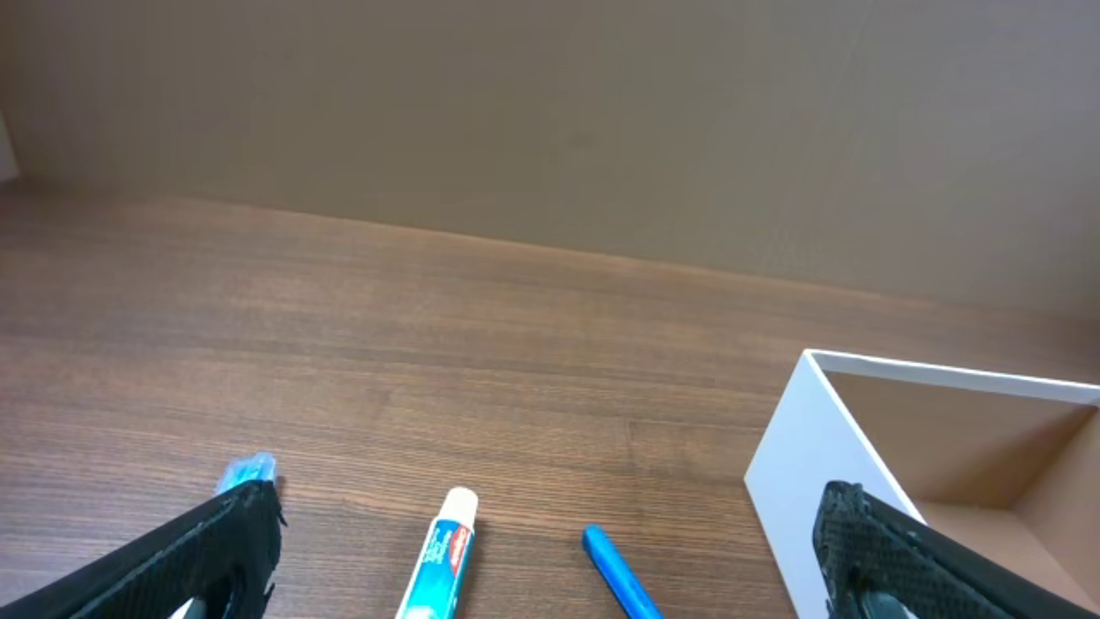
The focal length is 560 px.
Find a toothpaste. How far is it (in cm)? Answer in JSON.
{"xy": [437, 566], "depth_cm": 24.7}
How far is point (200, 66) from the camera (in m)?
0.528
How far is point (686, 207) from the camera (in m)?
0.599
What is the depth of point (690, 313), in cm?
53.5
